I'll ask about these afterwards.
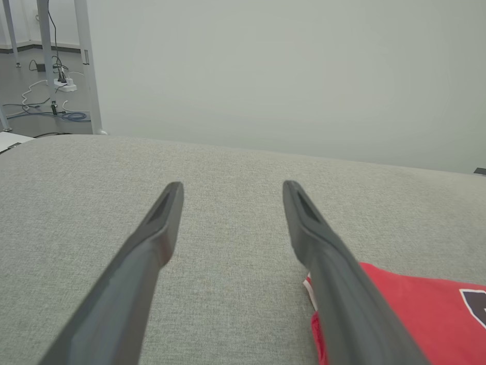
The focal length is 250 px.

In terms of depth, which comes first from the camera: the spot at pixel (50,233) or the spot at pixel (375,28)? The spot at pixel (50,233), by the look of it.
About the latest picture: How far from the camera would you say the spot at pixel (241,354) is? Approximately 0.194 meters.
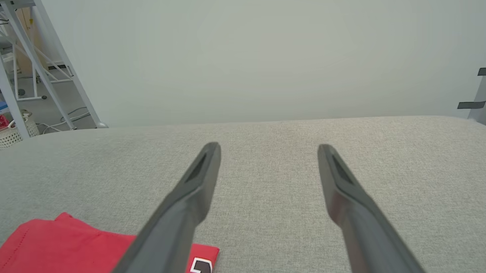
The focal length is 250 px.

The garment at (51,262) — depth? Estimated at 0.253 meters.
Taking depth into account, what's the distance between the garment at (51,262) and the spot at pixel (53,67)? approx 3.410 meters
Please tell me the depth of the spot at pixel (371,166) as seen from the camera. Roughly 0.345 meters.
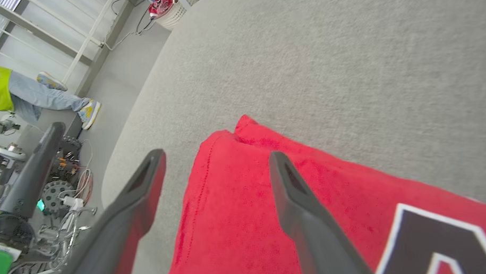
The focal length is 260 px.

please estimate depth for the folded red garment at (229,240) Roughly 0.184 meters.
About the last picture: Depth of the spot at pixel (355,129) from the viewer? I'd estimate 0.198 meters.
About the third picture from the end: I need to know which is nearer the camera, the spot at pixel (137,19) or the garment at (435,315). The garment at (435,315) is closer to the camera.
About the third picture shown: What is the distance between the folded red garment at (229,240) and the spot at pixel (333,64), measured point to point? About 0.166 meters apart.
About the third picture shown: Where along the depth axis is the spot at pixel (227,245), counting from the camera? I'd say 0.184 meters.
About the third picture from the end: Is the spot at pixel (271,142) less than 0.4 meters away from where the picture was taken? no
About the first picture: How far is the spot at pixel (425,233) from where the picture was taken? Its depth is about 0.343 meters.
